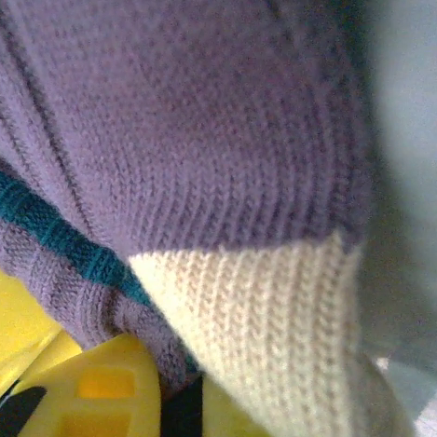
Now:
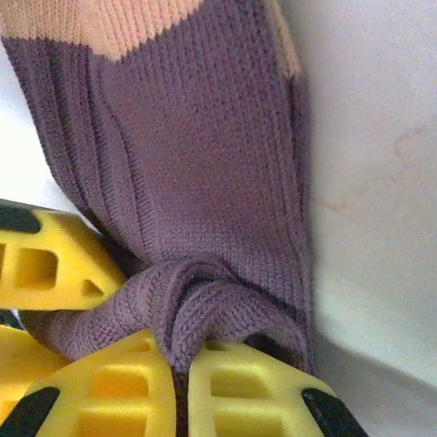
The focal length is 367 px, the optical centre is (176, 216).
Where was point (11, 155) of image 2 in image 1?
out of view
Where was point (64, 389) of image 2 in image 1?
on the gripper
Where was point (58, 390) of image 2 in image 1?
on the gripper
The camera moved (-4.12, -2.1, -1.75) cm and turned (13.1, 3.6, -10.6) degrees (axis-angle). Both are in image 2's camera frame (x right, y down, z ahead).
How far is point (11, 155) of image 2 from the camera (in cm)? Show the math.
Same point in image 1: out of view, so can't triangulate
Depth by eye ≈ 20.1 cm
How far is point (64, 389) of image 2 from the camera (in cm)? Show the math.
Same point in image 1: it moves with the camera, so can't triangulate
Depth by eye ≈ 6.3 cm
